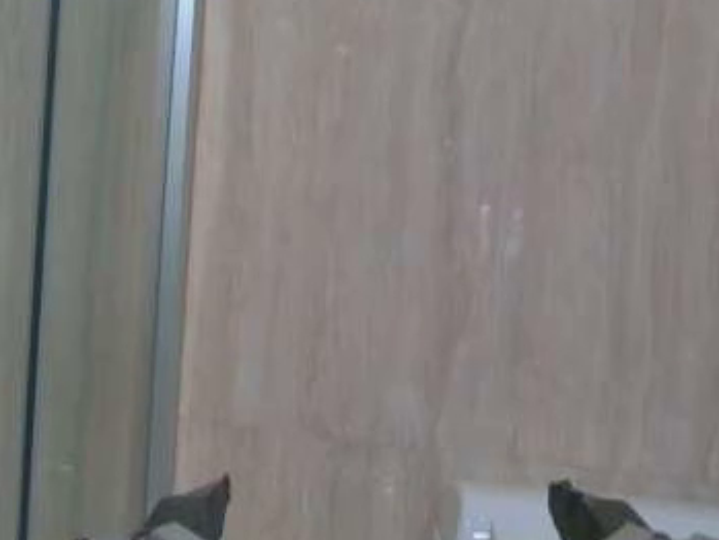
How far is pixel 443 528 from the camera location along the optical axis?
0.899 metres

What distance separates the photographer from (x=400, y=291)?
92.8 centimetres

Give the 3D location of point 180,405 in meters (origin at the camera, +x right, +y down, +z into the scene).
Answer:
(-0.249, 0.140, 0.921)

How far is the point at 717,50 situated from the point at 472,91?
36.1cm

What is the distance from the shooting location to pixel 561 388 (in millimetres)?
929

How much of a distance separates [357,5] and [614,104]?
38.0cm

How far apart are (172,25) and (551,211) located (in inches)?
21.55

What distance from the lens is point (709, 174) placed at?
95.0cm

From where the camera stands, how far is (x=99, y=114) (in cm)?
72.4

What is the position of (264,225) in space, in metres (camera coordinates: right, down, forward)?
(-0.133, -0.046, 0.930)

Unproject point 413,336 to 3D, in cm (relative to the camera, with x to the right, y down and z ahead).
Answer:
(7.3, 7.0, 92.5)

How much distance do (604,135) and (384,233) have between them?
13.05 inches

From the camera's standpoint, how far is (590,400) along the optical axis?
3.049 ft

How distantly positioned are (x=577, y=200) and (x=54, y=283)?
26.63 inches

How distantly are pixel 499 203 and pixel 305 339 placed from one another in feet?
1.003

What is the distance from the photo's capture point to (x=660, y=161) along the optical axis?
94.8cm

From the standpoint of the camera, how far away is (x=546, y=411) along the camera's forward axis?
0.927 m

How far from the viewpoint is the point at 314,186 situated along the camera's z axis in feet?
3.060
